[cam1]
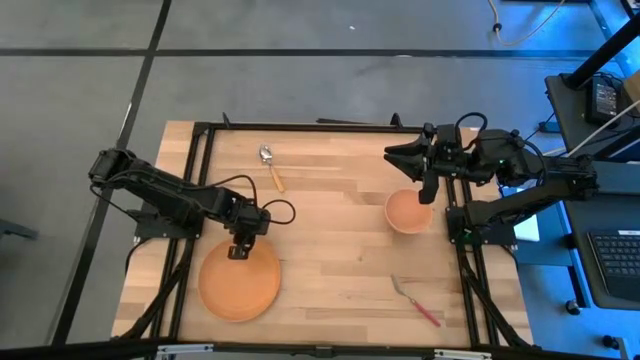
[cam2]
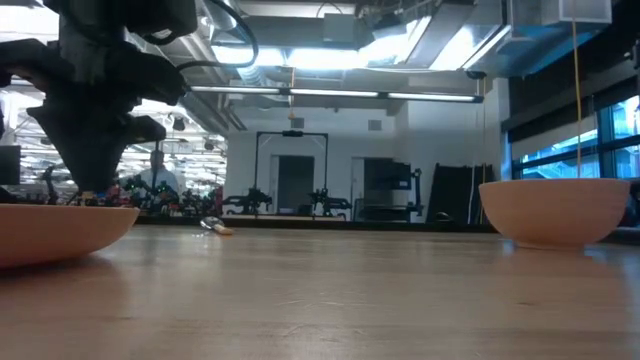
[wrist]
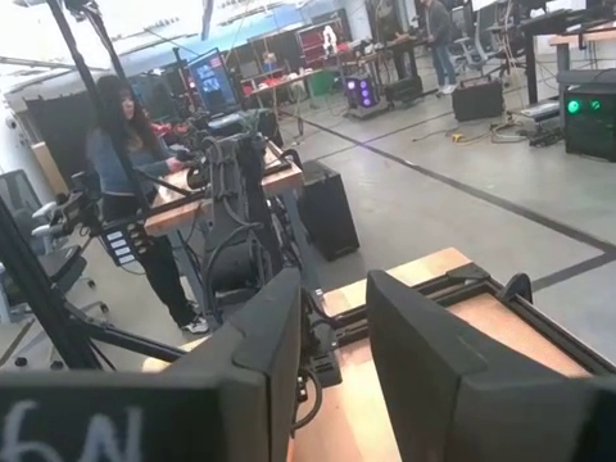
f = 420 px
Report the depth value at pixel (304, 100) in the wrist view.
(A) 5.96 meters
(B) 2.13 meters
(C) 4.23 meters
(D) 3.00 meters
(A) 5.96 meters
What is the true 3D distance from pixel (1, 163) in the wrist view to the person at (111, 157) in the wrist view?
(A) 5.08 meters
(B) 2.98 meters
(B) 2.98 meters
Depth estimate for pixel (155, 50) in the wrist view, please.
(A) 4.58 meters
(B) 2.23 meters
(A) 4.58 meters
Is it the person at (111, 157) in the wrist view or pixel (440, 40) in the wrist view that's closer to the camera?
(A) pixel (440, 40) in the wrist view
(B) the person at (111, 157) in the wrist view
(B) the person at (111, 157) in the wrist view
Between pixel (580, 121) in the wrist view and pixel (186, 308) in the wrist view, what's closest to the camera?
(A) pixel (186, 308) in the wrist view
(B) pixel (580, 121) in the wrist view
(A) pixel (186, 308) in the wrist view
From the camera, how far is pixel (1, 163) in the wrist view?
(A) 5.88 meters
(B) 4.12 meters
(B) 4.12 meters
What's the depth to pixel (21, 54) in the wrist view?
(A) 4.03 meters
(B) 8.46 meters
(A) 4.03 meters
